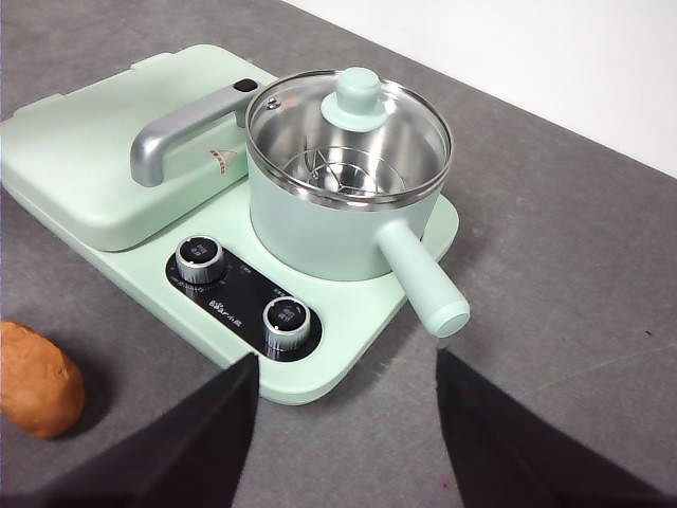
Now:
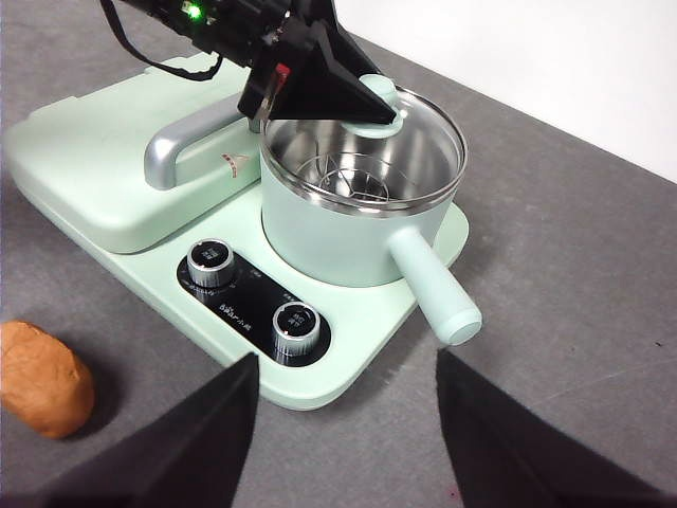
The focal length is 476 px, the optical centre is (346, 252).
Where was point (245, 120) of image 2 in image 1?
[233, 114]
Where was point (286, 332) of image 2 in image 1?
[276, 327]
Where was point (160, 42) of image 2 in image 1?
[146, 38]
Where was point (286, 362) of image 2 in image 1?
[277, 357]
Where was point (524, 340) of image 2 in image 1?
[514, 331]
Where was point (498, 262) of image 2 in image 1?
[489, 255]
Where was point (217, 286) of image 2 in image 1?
[206, 282]
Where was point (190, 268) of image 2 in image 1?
[179, 265]
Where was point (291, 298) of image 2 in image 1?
[281, 293]
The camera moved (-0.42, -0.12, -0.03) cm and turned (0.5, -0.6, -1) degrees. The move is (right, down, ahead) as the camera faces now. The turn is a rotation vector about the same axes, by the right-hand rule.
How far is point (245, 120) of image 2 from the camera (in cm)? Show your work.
Match in image 1: (233, 114)
Lens distortion: small
Without the rotation = (233, 114) rotated by (-0.5, 0.6, 1) degrees = (241, 117)
Parallax in x = 241 - 245 = -4 px, too small to triangulate
Estimated depth ~ 43.2 cm
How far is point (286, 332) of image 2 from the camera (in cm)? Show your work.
Match in image 1: (276, 327)
Lens distortion: small
Without the rotation = (276, 327) rotated by (-0.5, 0.6, 1) degrees = (280, 330)
Parallax in x = 280 - 286 = -6 px, too small to triangulate
Estimated depth ~ 32.2 cm
